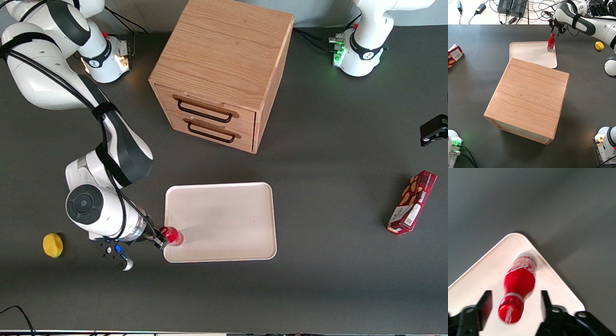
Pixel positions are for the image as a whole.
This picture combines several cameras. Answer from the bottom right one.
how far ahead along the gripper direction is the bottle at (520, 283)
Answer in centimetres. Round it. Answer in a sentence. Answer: The forward offset of the bottle at (520, 283) from the gripper's fingertips along the gripper's pointing direction is 3 centimetres.
